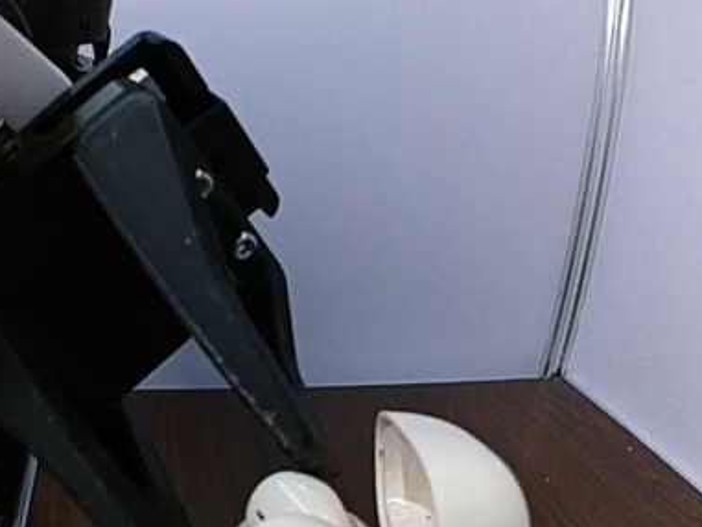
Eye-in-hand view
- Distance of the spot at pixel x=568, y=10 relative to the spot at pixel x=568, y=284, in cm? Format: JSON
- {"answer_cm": 40.4}
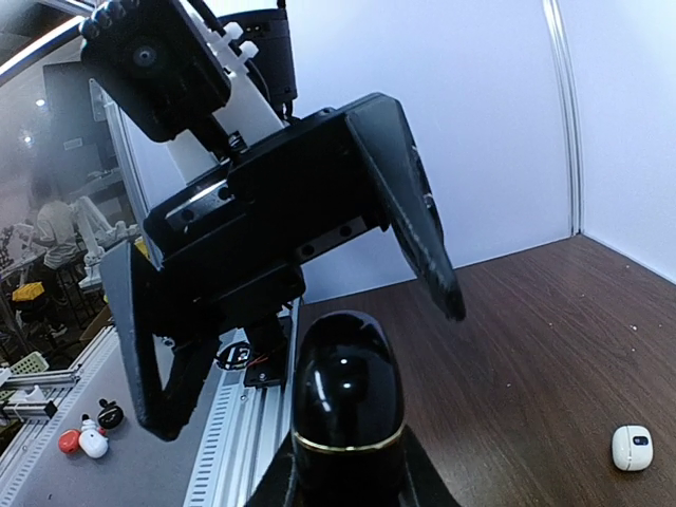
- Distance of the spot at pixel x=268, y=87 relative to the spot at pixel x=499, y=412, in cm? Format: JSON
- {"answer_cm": 41.2}
